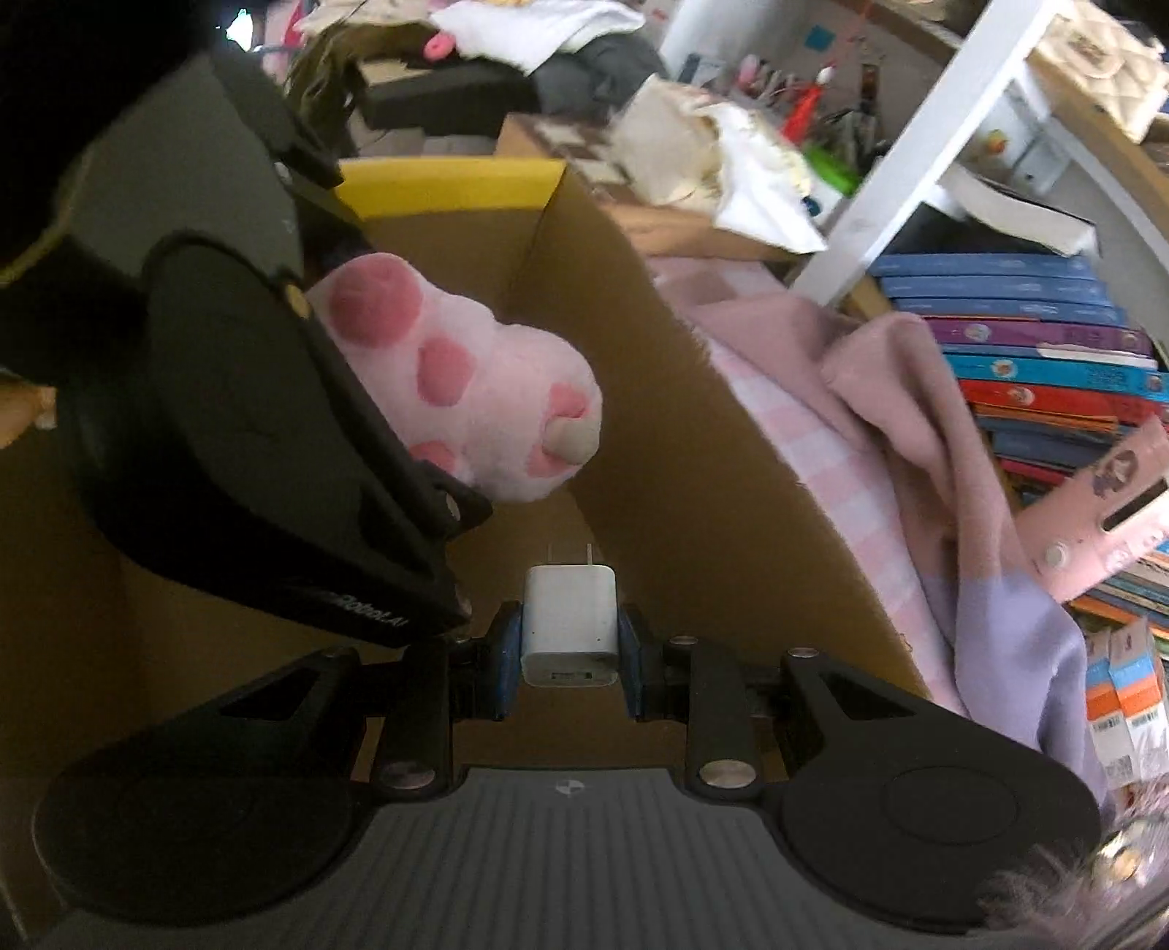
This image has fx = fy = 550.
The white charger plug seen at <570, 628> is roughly 2.2cm across.
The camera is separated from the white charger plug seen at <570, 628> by 12.5cm.
